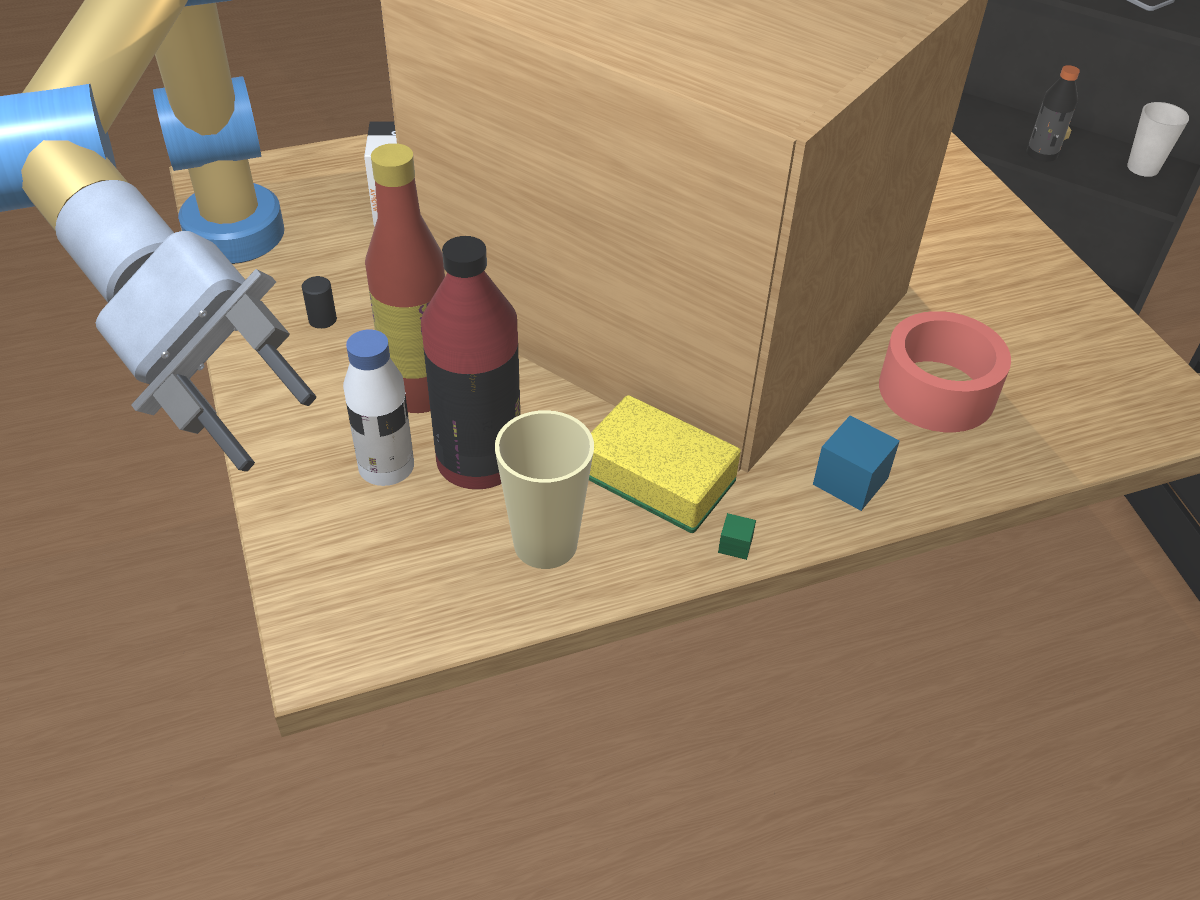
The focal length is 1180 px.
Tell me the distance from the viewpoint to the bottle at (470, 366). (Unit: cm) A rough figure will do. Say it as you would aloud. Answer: Eighty-three centimetres
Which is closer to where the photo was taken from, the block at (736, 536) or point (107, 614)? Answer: The block at (736, 536)
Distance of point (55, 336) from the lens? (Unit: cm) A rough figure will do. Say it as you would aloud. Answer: Two hundred twenty-seven centimetres
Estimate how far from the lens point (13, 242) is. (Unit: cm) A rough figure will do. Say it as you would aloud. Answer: Two hundred forty-seven centimetres
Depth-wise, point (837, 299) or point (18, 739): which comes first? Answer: Point (837, 299)
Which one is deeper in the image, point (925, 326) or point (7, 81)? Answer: Point (7, 81)
